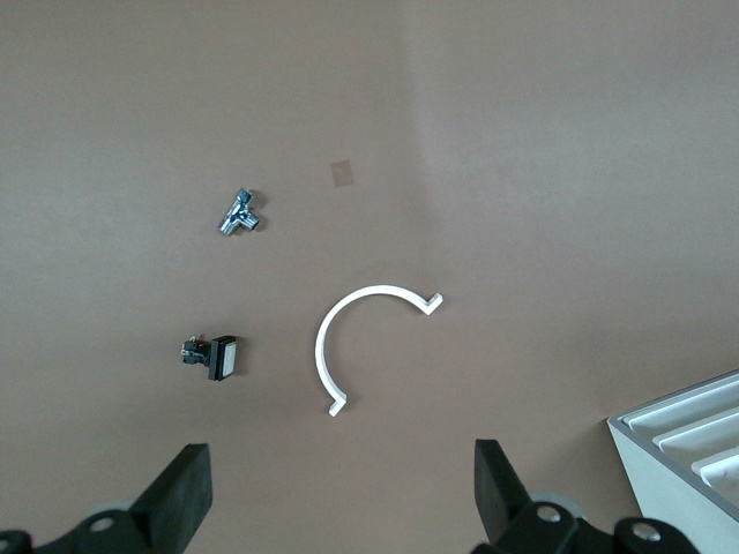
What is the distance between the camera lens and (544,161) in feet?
1.77

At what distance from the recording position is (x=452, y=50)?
0.53 metres

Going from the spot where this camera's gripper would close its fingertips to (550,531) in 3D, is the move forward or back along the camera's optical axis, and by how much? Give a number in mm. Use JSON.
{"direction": "back", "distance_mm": 67}

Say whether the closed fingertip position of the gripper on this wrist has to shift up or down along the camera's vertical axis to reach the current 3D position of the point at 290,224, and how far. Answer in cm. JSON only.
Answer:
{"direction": "up", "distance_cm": 13.3}

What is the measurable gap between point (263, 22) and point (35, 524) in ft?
2.31

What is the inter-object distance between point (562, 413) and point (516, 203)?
0.27 metres

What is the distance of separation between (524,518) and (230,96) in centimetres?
55.5

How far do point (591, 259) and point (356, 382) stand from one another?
331 mm

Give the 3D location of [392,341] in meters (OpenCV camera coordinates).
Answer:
(0.024, 0.074, 0.561)

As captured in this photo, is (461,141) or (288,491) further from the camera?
(288,491)

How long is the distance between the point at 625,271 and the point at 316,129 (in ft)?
1.37

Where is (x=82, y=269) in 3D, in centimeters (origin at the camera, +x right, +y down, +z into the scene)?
(-36.4, -1.6, 55.6)

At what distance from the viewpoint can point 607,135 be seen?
537 mm

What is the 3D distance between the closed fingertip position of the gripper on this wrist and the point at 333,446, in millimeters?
437

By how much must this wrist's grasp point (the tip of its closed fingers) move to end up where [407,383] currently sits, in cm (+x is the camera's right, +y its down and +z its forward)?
(5.3, 6.6, 40.2)

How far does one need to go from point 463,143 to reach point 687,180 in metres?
0.28

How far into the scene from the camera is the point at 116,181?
546mm

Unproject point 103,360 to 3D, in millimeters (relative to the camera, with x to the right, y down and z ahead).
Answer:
(-344, 100, 566)

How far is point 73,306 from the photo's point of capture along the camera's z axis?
56.0 centimetres

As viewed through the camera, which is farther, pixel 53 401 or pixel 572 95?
pixel 53 401

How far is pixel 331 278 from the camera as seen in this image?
555 mm

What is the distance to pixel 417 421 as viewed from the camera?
57.0 cm

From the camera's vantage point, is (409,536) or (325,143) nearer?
(325,143)

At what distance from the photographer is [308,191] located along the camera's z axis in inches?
21.47

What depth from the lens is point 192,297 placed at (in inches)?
21.97
